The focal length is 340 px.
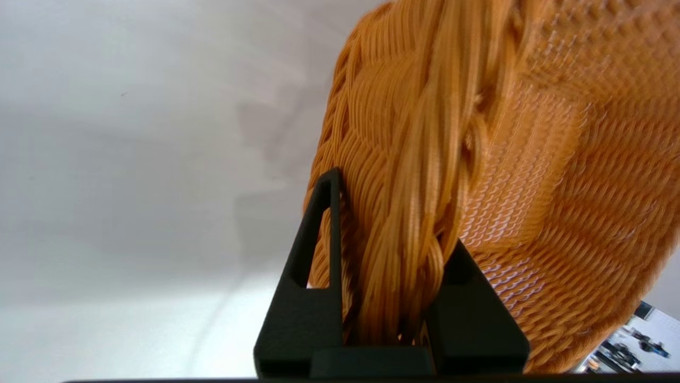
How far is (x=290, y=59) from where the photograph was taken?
0.194 m

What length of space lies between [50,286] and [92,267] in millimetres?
19

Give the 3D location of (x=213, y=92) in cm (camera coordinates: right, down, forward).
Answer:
(-6.8, -5.3, 17.6)

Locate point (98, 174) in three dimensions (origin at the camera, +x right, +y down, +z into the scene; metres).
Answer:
(-0.117, -0.010, 0.160)

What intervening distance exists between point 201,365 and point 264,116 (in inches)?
7.71

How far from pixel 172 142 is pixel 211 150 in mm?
20

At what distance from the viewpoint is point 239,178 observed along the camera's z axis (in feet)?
0.683

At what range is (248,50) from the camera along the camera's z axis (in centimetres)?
17.7

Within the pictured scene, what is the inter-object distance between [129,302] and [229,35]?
161 millimetres

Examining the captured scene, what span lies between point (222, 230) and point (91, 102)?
0.099 meters

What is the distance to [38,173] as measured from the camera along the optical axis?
0.481 ft

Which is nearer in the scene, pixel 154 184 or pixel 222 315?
pixel 154 184

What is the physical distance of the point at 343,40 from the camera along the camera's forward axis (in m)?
0.208

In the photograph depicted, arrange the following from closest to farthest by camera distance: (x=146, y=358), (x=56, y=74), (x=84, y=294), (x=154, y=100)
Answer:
(x=56, y=74) → (x=154, y=100) → (x=84, y=294) → (x=146, y=358)

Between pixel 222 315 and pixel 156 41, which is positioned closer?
pixel 156 41

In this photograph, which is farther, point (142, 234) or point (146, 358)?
point (146, 358)

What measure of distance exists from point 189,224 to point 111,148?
0.060 meters

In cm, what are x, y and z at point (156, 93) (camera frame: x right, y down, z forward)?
(-8.9, -4.8, 16.1)

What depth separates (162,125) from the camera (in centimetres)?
16.8

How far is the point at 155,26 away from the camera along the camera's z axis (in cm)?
14.9

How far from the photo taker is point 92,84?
144 mm

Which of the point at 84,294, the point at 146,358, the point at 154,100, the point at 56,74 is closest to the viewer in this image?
the point at 56,74

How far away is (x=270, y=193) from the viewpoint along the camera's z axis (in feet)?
0.745
